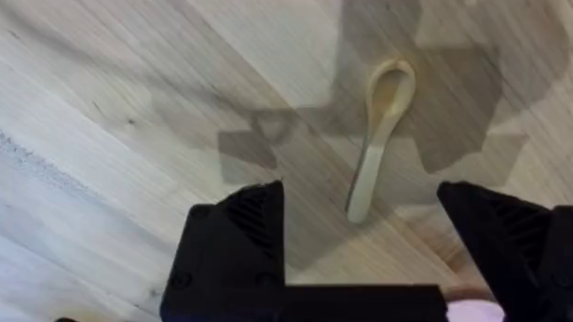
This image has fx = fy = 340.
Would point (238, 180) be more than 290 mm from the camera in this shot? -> No
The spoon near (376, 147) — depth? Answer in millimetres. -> About 203 mm
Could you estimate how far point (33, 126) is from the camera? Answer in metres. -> About 0.198 m
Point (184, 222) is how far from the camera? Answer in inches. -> About 9.4 in
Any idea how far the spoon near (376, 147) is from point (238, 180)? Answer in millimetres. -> About 88 mm
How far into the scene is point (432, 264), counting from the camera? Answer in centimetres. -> About 26.2 cm
